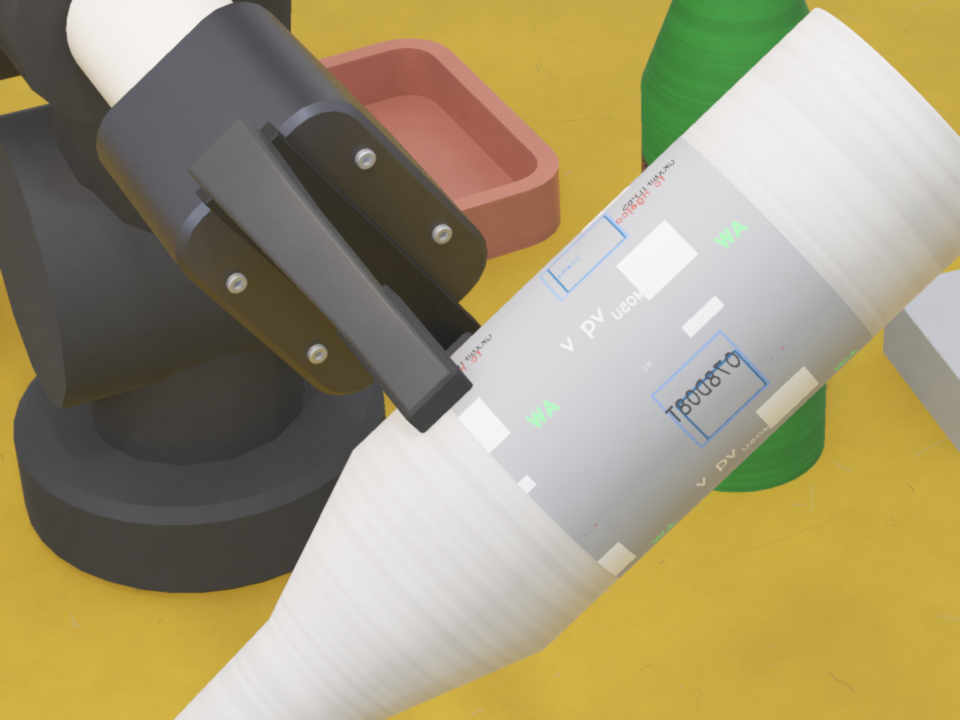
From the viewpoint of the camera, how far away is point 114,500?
2.950ft

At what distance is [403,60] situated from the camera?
1149 mm

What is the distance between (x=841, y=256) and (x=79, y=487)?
0.377 metres

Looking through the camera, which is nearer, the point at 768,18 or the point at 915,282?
the point at 915,282

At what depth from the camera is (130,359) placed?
0.869 m

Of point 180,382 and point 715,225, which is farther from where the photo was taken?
point 180,382

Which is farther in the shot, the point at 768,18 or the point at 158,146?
the point at 768,18

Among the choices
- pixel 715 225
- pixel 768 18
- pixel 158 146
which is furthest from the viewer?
pixel 768 18

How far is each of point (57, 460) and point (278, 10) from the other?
0.606ft

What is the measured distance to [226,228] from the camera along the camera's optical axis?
673 millimetres

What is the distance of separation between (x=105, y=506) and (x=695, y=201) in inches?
13.86

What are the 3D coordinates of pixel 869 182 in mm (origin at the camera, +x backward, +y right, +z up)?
(-590, 80, 36)

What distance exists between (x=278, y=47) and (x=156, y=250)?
0.177m

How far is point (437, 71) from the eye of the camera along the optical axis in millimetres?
1141

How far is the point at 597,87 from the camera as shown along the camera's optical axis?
3.815 feet

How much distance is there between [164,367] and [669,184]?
0.311 m

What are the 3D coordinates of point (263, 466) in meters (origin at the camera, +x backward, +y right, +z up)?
(-0.910, -0.069, -0.034)

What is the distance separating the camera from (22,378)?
1.016 m

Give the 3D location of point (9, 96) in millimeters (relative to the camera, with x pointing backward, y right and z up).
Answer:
(-1179, -193, 108)

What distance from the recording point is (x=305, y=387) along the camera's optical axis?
94.4 centimetres

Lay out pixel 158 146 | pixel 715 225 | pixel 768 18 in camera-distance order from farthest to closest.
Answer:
pixel 768 18, pixel 158 146, pixel 715 225

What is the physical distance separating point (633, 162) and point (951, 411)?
20.9 cm

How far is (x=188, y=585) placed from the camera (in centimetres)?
90.8
